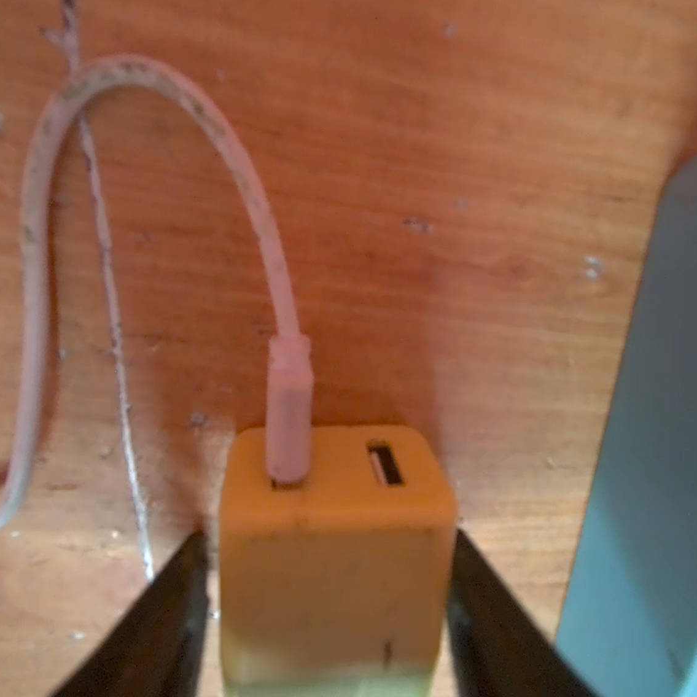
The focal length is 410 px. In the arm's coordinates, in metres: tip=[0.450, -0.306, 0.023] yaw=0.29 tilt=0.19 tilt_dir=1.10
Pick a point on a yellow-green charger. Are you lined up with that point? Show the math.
Yellow-green charger: at (333, 592)
Spot straight below the gripper: (317, 550)
Offset right in the image: about -0.001 m
Offset up in the image: about 0.016 m, after correcting for the viewing angle (in raw pixels, the point is below the landing spot)
Image right, in the arm's axes = (cos(yaw), sin(yaw)) = (cos(0.29), sin(0.29)) = (0.958, 0.286)
Image up, in the arm's axes = (-sin(yaw), cos(yaw)) = (-0.286, 0.958)
Move = offset right * image right + offset up * image up = -0.001 * (0.958, 0.286) + 0.016 * (-0.286, 0.958) = (-0.006, 0.015) m
Goal = tip + move = (0.450, -0.306) + (-0.006, 0.015) = (0.444, -0.291) m
Distance to move = sqrt((-0.006)^2 + 0.015^2) = 0.016 m
Lined up (within 0.02 m)? 0.016 < 0.02, so yes
